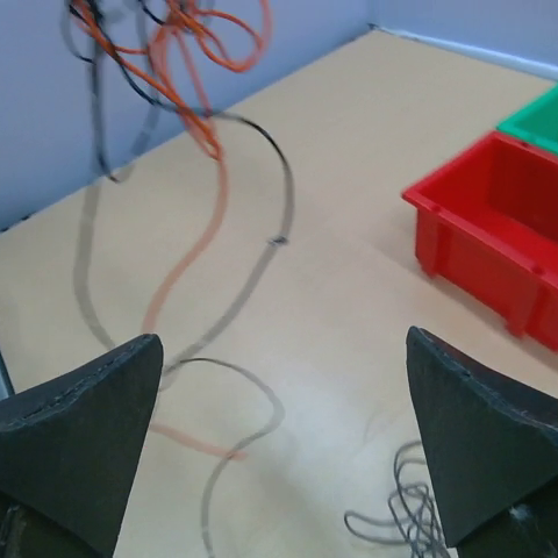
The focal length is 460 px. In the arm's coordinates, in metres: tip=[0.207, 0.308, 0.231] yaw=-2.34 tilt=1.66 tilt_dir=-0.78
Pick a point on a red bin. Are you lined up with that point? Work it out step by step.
Red bin: at (541, 244)
Going straight down, the gripper lands at: (343, 535)
Offset right in the image ≈ 0.197 m
Offset up in the image ≈ 0.225 m
Image right, in the arm's axes = (cos(yaw), sin(yaw)) = (cos(-2.34), sin(-2.34)) = (-0.696, -0.718)
Image up, in the arm's axes = (-sin(yaw), cos(yaw)) = (0.718, -0.696)
Move = offset right × image right + offset up × image up = 0.197 × (-0.696, -0.718) + 0.225 × (0.718, -0.696) = (0.024, -0.298) m
New position = tip + move = (0.207, 0.308) + (0.024, -0.298) = (0.231, 0.010) m
Length of the move = √(0.024² + (-0.298)²) = 0.299 m
Lined up (within 0.02 m)? 0.299 ≥ 0.02, so no
